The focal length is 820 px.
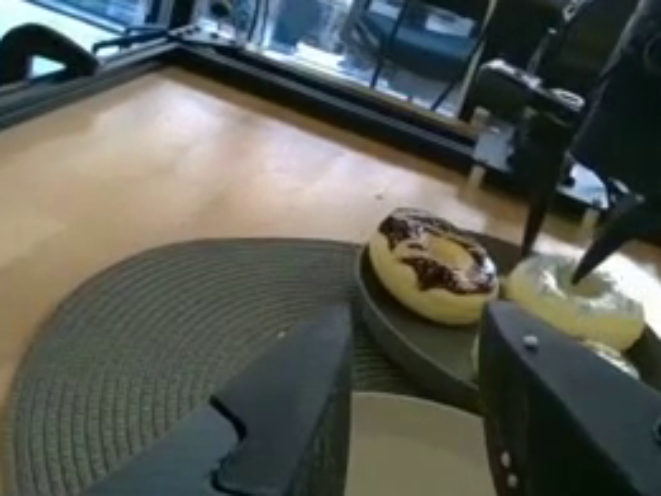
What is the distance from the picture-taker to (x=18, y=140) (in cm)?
55.4

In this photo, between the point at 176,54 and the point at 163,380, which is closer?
the point at 163,380

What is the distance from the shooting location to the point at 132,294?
424 millimetres

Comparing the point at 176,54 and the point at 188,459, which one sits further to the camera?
the point at 176,54

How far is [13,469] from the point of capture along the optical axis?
305 mm

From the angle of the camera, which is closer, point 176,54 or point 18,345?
point 18,345

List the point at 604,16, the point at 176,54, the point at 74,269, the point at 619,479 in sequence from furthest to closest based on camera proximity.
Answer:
the point at 176,54, the point at 604,16, the point at 74,269, the point at 619,479

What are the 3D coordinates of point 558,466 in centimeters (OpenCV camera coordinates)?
(2.1, 2.0, 7.7)

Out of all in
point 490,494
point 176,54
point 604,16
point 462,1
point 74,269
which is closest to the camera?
point 490,494

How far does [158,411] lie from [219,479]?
30.1cm

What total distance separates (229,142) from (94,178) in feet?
0.516

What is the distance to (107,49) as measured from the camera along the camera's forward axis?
740 millimetres

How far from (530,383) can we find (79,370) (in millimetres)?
308

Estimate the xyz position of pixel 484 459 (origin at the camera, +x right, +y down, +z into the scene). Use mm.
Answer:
(70, 95, 375)

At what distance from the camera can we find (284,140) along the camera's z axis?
2.356ft

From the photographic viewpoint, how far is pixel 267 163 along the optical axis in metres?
0.662

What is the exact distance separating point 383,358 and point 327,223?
0.176 meters

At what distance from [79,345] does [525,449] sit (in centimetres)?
32.1

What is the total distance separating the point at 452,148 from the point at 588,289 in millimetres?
328

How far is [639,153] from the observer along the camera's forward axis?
0.448 m

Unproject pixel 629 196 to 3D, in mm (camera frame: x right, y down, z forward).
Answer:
(175, -31, 476)

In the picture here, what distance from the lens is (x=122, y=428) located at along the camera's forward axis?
1.106ft

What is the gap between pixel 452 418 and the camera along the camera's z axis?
14.90 inches
